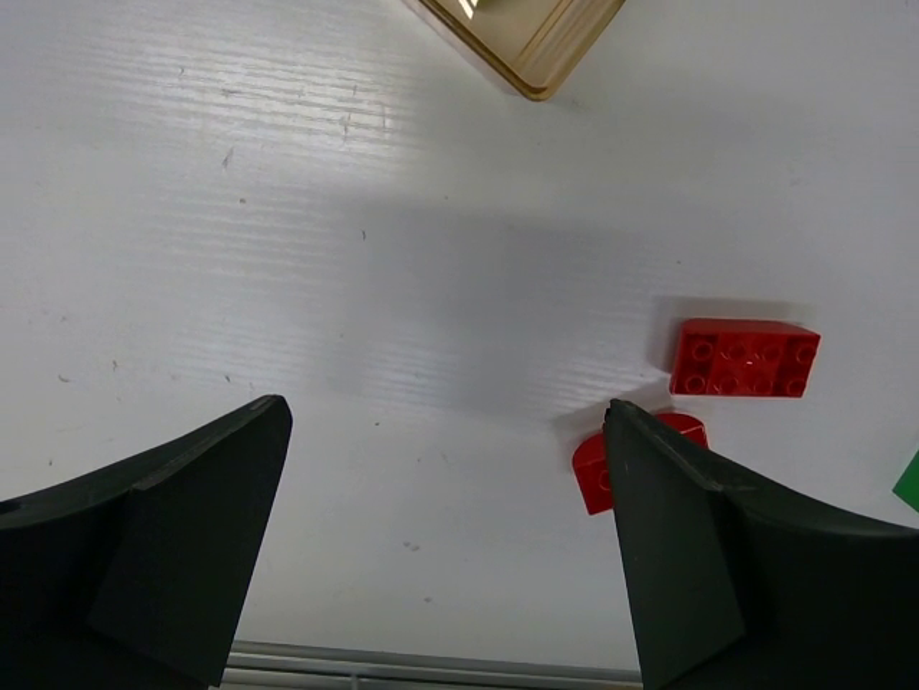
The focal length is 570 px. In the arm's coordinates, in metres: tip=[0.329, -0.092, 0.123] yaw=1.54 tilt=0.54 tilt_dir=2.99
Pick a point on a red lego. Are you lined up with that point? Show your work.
Red lego: at (725, 355)
Spot straight below the gripper: (430, 302)
Gap right in the image ~ 0.131 m
Gap up in the image ~ -0.021 m
Image right, in the arm's axes = (cos(yaw), sin(yaw)) = (cos(1.54), sin(1.54)) = (0.031, 1.000)
Image up, in the arm's axes = (-sin(yaw), cos(yaw)) = (-1.000, 0.031)
Move = gap right * image right + gap up * image up = 0.131 * (0.031, 1.000) + (-0.021) * (-1.000, 0.031) = (0.025, 0.130) m
New position = tip + move = (0.329, -0.092) + (0.025, 0.130) = (0.354, 0.038) m
Distance to move = sqrt(0.025**2 + 0.130**2) = 0.132 m
Lined up (within 0.02 m)? 0.132 >= 0.02, so no
